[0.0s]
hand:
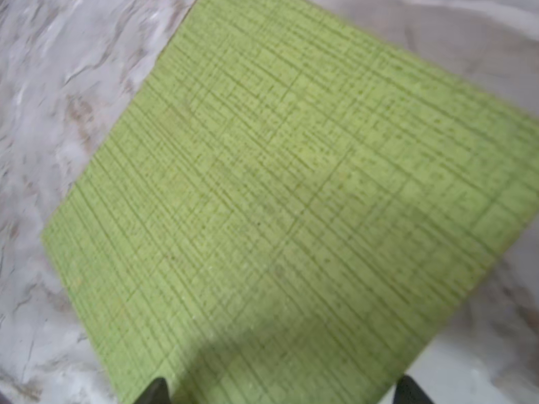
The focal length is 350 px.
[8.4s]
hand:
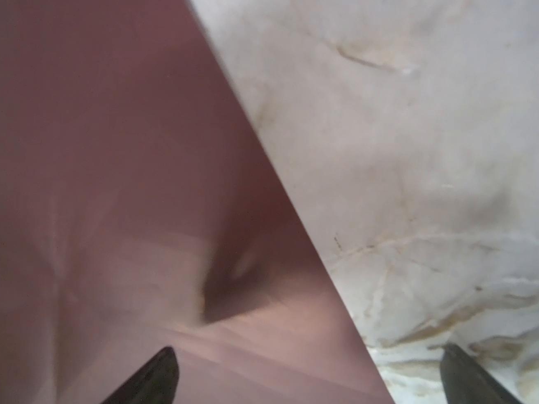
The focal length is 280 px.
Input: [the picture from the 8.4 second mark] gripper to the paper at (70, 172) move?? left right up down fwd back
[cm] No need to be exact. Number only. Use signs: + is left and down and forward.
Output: [8, -5, 3]
